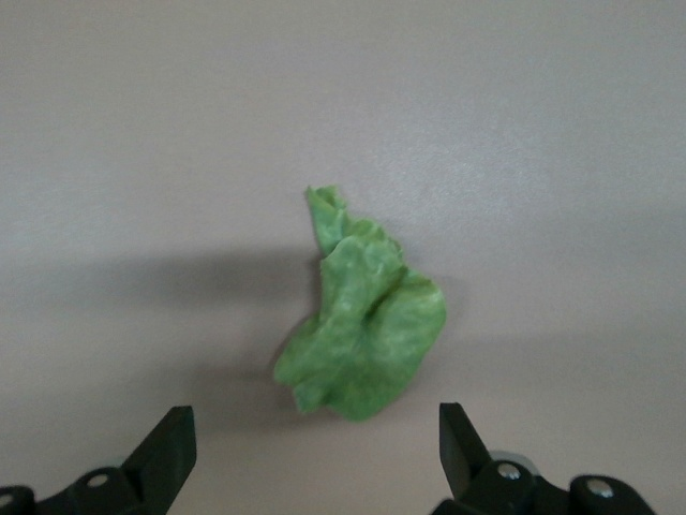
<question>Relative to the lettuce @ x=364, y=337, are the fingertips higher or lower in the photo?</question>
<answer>lower</answer>
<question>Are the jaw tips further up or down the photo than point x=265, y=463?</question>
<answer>up</answer>
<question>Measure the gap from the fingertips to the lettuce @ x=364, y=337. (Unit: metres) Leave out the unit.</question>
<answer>0.065</answer>
